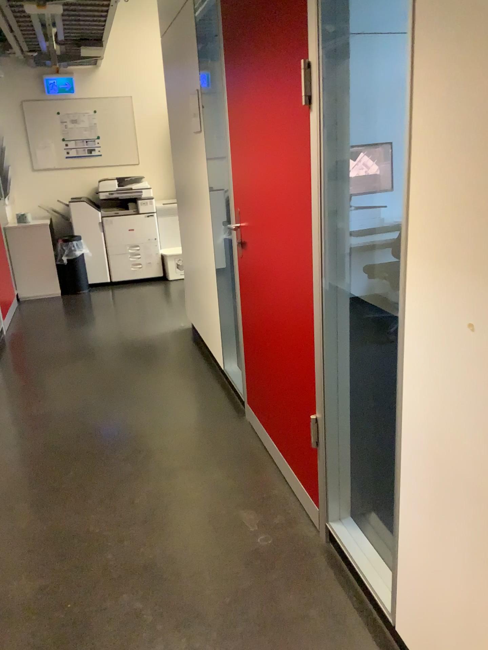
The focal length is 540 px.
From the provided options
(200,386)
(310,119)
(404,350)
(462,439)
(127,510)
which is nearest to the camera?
(462,439)

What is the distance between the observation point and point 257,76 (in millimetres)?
1987

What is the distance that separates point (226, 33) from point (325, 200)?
3.53ft

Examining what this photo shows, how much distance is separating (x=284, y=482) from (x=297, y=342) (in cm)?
71

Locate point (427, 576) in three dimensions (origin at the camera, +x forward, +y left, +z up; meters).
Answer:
(1.28, -0.44, -0.62)

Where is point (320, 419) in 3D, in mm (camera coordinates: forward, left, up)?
(1805, -259, -340)

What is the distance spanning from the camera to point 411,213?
1.15 meters

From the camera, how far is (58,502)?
2283mm

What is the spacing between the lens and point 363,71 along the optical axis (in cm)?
150

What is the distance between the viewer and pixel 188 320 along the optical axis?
444 cm

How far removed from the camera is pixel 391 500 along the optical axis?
197 centimetres

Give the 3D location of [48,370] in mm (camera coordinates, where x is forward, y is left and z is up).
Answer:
(3668, 1327, -361)

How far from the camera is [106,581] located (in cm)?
185

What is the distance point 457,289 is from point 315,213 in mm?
680

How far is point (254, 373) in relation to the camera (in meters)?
2.61

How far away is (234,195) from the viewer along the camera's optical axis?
2.49 m

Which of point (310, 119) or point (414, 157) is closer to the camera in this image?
point (414, 157)

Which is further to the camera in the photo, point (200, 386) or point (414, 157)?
point (200, 386)

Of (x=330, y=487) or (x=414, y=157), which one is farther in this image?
(x=330, y=487)

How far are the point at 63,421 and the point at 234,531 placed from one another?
1.33 m

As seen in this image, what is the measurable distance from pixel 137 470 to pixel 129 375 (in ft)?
3.64

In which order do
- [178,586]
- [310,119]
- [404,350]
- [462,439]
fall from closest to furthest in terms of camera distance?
[462,439]
[404,350]
[310,119]
[178,586]

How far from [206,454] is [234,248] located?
102 centimetres
